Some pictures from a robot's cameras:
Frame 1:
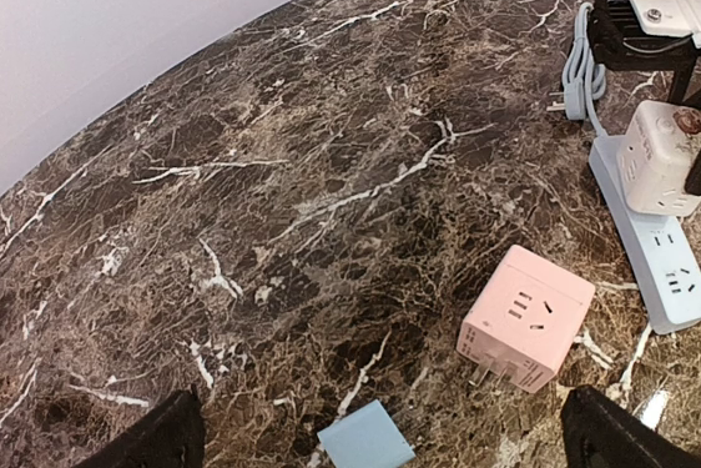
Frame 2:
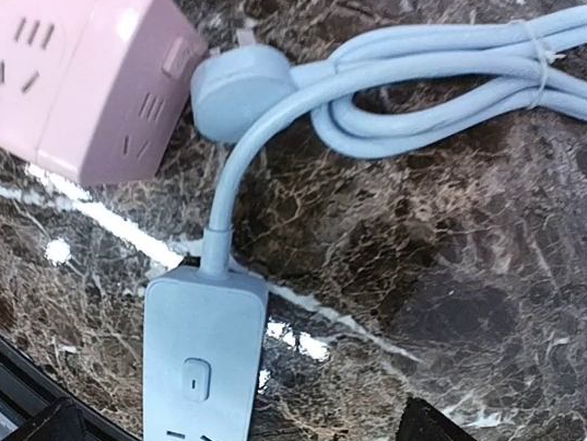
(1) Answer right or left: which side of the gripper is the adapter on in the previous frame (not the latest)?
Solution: right
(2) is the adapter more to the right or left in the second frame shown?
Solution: left
